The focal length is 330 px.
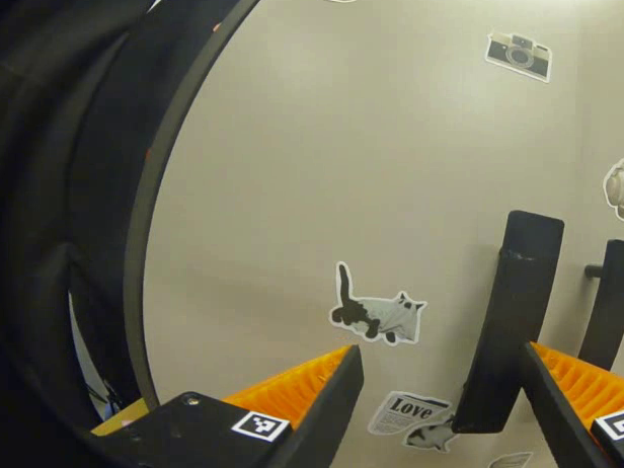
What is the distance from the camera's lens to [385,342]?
172mm

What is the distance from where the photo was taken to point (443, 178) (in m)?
0.172

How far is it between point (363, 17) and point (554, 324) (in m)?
0.282

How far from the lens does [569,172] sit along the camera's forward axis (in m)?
0.155

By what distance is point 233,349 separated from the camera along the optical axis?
0.610 feet

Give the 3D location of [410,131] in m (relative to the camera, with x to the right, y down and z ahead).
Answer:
(0.057, -0.070, 0.178)

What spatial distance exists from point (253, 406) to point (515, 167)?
0.198m

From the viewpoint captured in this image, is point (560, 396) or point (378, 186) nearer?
point (560, 396)

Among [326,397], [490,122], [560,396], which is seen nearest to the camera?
[560,396]

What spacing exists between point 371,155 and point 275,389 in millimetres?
147

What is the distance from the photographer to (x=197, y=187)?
19.9cm

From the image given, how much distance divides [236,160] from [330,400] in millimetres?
155

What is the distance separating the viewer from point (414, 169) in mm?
176

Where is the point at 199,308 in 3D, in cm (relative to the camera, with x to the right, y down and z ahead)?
(-7.5, 5.2, 19.2)

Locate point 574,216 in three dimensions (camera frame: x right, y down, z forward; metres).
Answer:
(0.162, -0.008, 0.153)

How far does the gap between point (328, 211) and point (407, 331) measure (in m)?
0.088

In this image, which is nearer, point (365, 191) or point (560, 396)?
point (560, 396)

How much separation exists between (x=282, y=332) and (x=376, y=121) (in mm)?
152

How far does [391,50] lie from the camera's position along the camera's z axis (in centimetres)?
18.6

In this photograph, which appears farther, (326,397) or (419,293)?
(419,293)

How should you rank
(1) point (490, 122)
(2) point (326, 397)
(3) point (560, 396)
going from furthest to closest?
(1) point (490, 122)
(2) point (326, 397)
(3) point (560, 396)

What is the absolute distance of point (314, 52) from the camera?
7.68 inches

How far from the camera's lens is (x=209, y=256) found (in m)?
0.193
